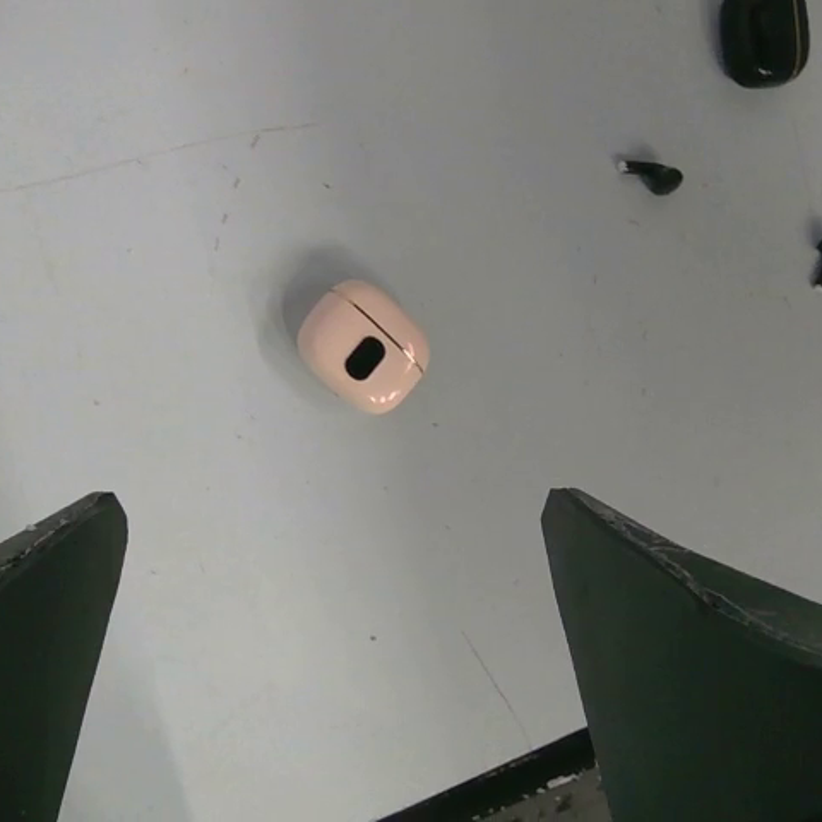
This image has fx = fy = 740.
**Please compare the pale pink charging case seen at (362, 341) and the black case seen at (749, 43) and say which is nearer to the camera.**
The pale pink charging case.

